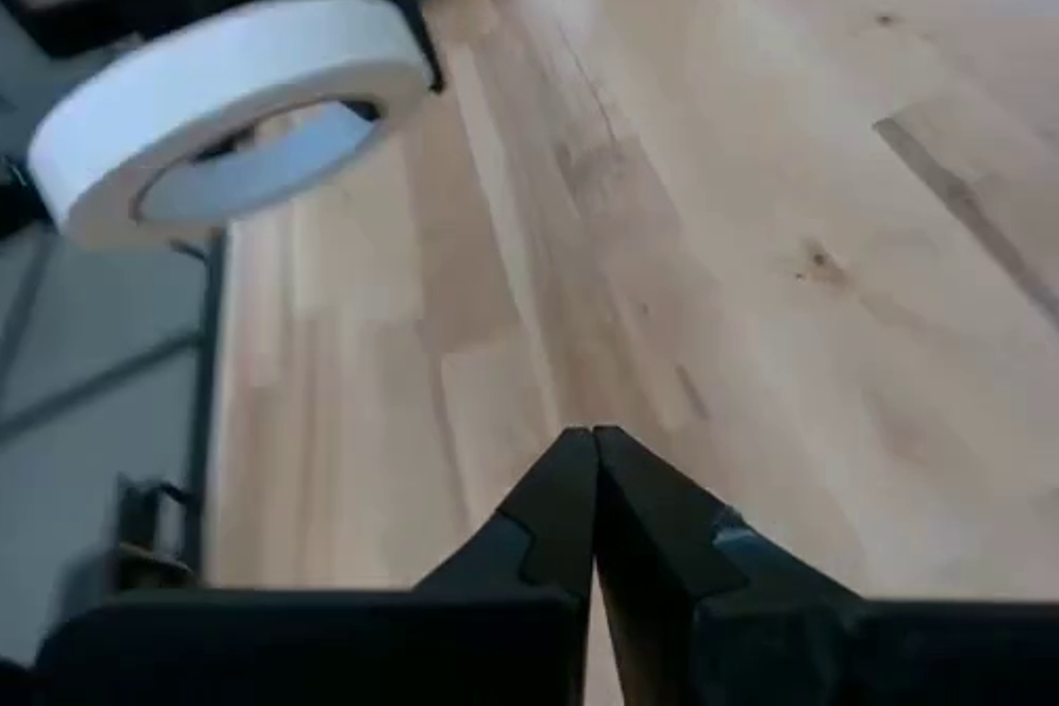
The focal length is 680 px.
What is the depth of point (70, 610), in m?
0.267
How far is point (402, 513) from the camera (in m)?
0.295
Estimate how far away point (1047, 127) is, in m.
0.263
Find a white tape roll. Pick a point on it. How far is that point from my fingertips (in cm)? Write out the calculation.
Where the fingertips would meet: at (591, 447), depth ≈ 10.9 cm
White tape roll: at (293, 53), depth ≈ 16.4 cm
Ahead = object depth - fingertip depth = 16.4 - 10.9 = 5.5 cm
Right of the fingertips ≈ -6.7 cm
Down from the fingertips ≈ -8.6 cm
Straight-line distance = sqrt(ahead^2 + right^2 + down^2) = sqrt(5.5^2 + (-6.7)^2 + (-8.6)^2) = 12.2 cm
